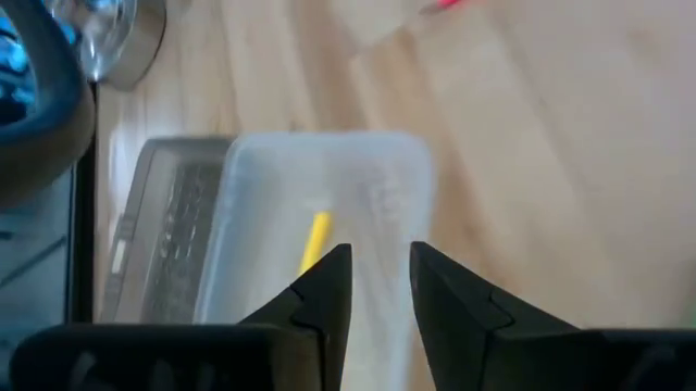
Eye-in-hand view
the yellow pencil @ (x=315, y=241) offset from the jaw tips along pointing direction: 0.097 m.
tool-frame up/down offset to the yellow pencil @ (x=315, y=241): 0.043 m down.
